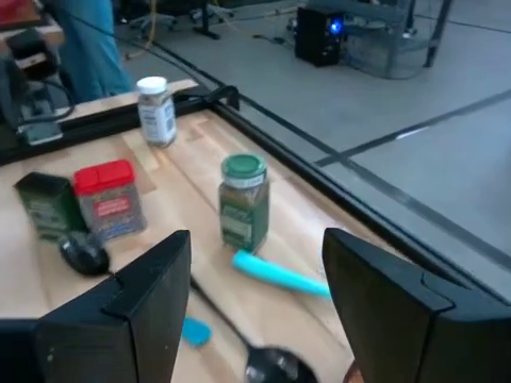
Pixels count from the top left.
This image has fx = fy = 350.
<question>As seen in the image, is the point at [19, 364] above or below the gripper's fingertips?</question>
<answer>below</answer>
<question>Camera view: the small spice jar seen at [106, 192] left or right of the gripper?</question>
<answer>left</answer>
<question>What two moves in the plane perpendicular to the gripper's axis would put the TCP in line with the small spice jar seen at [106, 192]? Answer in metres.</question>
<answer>0.147 metres left; 0.079 metres down</answer>
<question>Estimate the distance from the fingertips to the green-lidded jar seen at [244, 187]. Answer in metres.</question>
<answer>0.226 metres</answer>
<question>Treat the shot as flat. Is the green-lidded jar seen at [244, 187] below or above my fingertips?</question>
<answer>above</answer>
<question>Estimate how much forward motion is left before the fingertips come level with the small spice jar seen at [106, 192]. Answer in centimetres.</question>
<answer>25.7 centimetres</answer>
